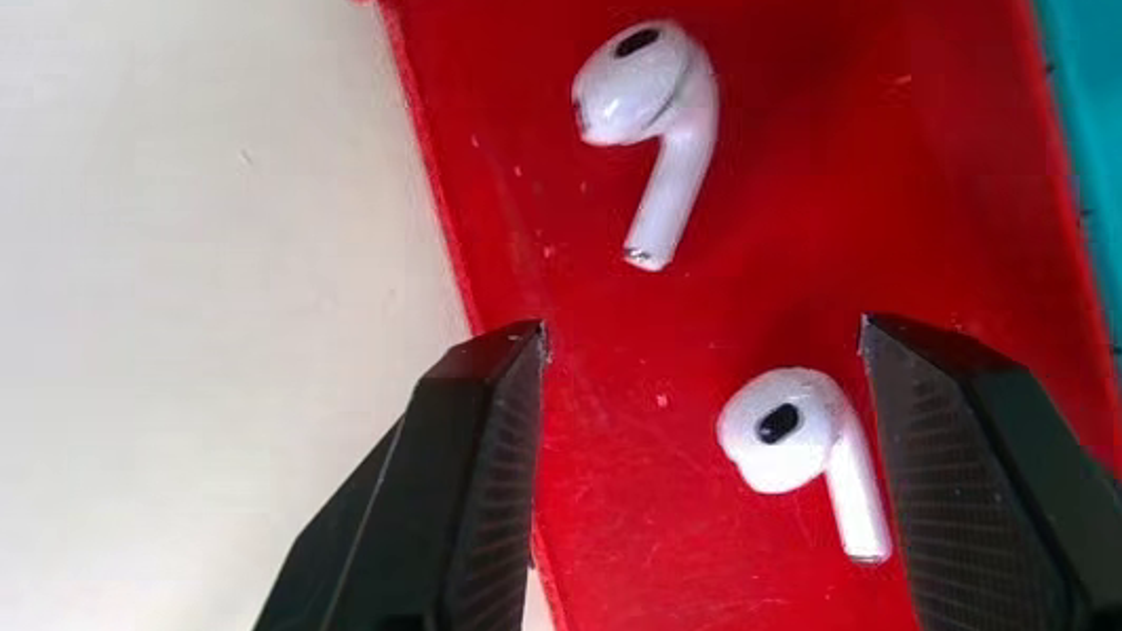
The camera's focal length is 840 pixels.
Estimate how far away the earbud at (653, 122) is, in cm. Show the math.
Actual size ≈ 2.7 cm
Edges: (622, 35), (687, 215)
Size in the image = √((687 - 622)² + (215 - 35)²) = 191 px
Depth = focal length × actual size / size in the image = 840 × 2.7 / 191 = 11.9 cm
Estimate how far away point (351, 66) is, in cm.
12.6
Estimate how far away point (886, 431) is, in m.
0.103
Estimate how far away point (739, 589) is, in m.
0.133
